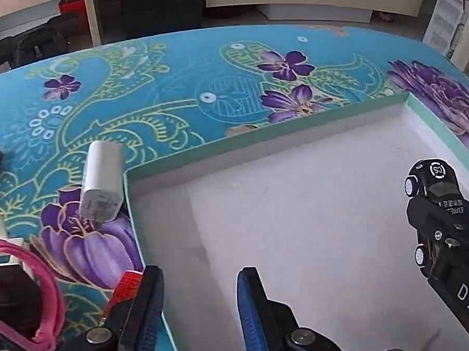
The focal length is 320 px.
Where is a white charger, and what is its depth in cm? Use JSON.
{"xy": [102, 194], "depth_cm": 20.3}
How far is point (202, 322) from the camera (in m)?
0.18
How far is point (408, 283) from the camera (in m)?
0.18
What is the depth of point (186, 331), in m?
0.18
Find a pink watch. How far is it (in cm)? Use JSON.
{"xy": [53, 316], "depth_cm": 15.8}
